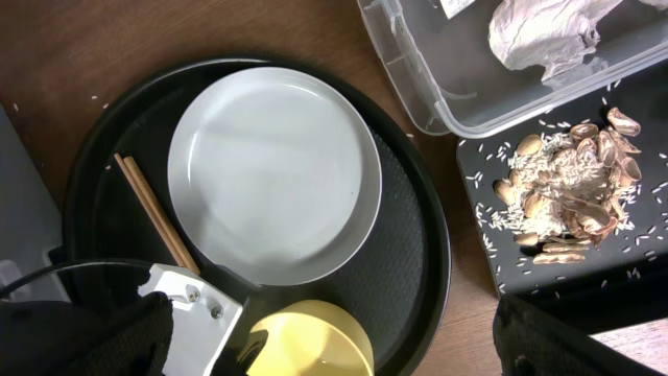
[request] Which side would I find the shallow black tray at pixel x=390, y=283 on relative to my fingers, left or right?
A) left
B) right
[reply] B
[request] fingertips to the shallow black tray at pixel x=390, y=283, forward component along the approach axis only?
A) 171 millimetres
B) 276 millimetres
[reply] A
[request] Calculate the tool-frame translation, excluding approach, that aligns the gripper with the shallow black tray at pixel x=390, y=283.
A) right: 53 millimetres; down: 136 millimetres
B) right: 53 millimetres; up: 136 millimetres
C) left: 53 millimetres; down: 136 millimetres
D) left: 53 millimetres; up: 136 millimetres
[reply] A
